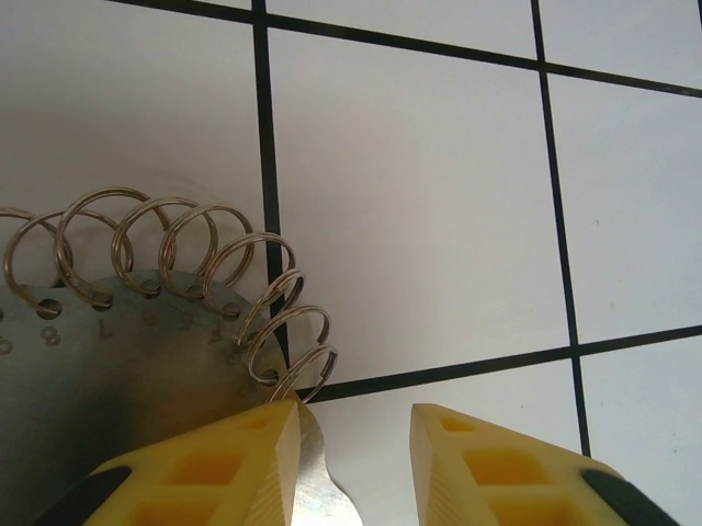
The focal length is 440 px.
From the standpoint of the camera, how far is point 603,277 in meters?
0.15

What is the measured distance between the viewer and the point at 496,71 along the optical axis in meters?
0.14

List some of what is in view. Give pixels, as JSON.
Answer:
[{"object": "thin grey metal band", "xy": [82, 290]}]

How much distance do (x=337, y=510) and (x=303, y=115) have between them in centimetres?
10.4

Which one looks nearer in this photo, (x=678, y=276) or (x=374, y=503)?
(x=374, y=503)

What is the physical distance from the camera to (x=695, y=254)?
175mm

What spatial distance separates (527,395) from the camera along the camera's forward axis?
0.14 meters

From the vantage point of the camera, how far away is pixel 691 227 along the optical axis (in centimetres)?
17.6

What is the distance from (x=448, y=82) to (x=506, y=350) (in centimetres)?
8.6

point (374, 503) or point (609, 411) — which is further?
point (609, 411)

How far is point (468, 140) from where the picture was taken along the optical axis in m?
0.14

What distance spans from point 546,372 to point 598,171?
0.251 ft

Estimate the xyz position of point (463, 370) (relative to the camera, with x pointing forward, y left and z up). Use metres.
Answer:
(0.128, -0.034, -0.031)

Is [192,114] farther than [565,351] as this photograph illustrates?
No

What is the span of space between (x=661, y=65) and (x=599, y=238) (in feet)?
0.28

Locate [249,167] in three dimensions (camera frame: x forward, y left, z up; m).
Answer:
(0.110, 0.025, 0.025)

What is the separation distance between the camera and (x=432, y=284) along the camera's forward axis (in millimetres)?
127

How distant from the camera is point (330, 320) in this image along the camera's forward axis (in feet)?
0.37
